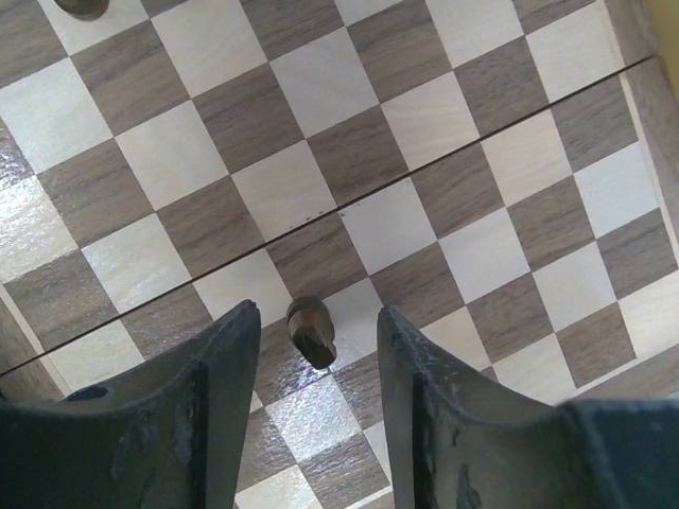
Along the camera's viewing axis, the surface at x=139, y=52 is 0.159 meters out.
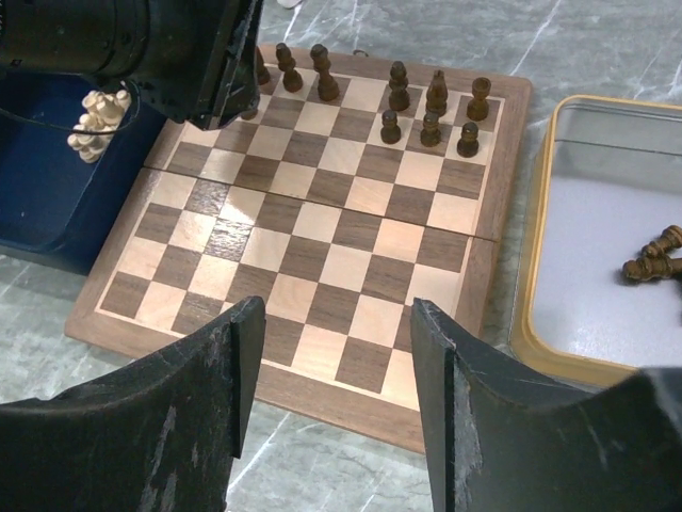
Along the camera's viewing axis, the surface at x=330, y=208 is 0.342 meters out.
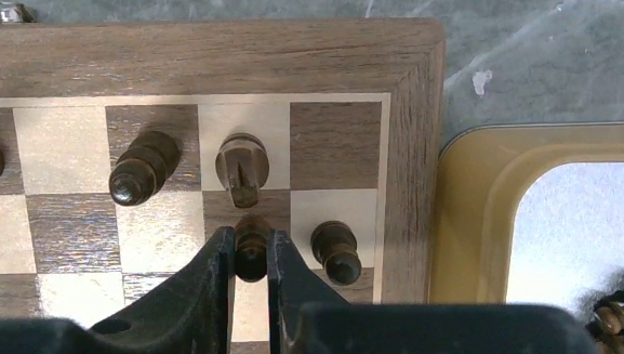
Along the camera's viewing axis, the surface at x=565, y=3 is 0.186 meters out.
